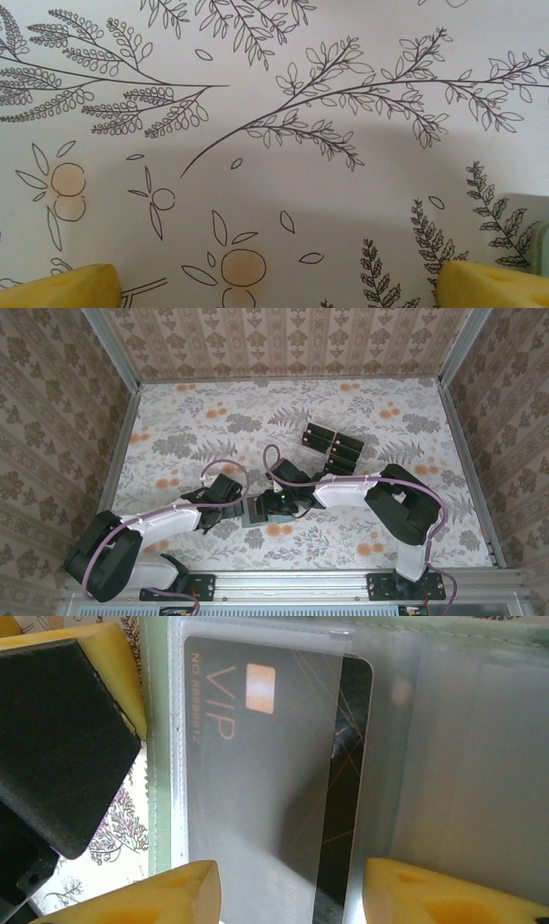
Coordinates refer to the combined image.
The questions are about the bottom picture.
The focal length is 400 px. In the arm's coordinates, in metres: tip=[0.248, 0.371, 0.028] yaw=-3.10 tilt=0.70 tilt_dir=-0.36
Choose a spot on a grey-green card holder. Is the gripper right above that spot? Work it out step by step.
Grey-green card holder: at (158, 717)
Where the gripper would land: (321, 855)
Error right in the picture ≈ -0.061 m
Error up in the picture ≈ 0.032 m
Picture right, in the arm's axes = (cos(yaw), sin(yaw)) = (cos(-3.10), sin(-3.10)) = (-0.999, -0.042)
Picture up, in the arm's axes = (-sin(yaw), cos(yaw)) = (0.042, -0.999)
Move = error right · picture right + error up · picture up = -0.061 · (-0.999, -0.042) + 0.032 · (0.042, -0.999) = (0.062, -0.029) m
New position = tip + move = (0.248, 0.371) + (0.062, -0.029) = (0.310, 0.342) m
Distance to move = √(0.062² + (-0.029)²) = 0.068 m
Lined up (within 0.02 m)? 0.068 ≥ 0.02, so no
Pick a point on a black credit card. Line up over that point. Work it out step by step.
Black credit card: at (264, 777)
Where the gripper would land: (321, 855)
Error right in the picture ≈ -0.017 m
Error up in the picture ≈ 0.019 m
Picture right, in the arm's axes = (cos(yaw), sin(yaw)) = (cos(-3.10), sin(-3.10)) = (-0.999, -0.042)
Picture up, in the arm's axes = (-sin(yaw), cos(yaw)) = (0.042, -0.999)
Move = error right · picture right + error up · picture up = -0.017 · (-0.999, -0.042) + 0.019 · (0.042, -0.999) = (0.018, -0.018) m
New position = tip + move = (0.248, 0.371) + (0.018, -0.018) = (0.266, 0.353) m
Distance to move = √(0.018² + (-0.018)²) = 0.025 m
Lined up before moving (within 0.02 m)? 0.025 ≥ 0.02, so no
